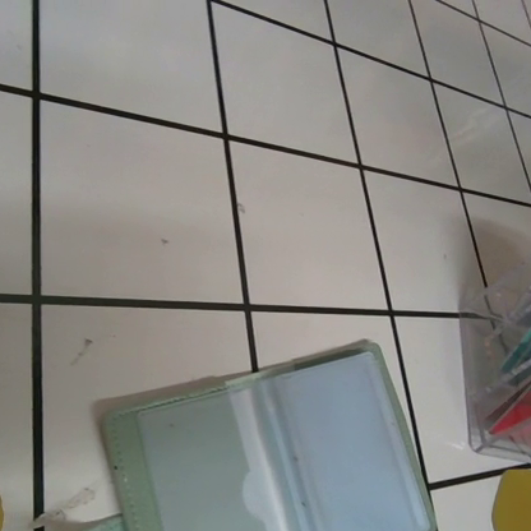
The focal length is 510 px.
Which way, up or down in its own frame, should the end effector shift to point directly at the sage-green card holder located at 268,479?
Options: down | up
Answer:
down
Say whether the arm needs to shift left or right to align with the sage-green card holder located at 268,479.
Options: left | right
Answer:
right
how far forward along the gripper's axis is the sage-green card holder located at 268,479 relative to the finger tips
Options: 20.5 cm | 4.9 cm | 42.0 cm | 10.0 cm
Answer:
10.0 cm
